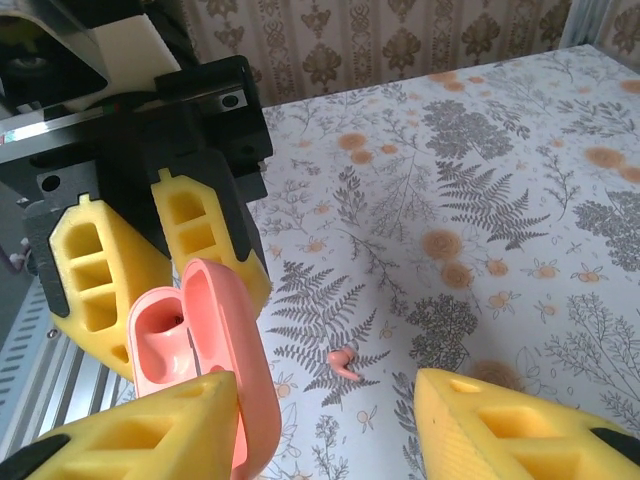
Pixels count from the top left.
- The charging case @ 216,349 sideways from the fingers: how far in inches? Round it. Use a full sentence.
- Taken left-right from the claw, the charging case @ 216,349 is located 1 in left.
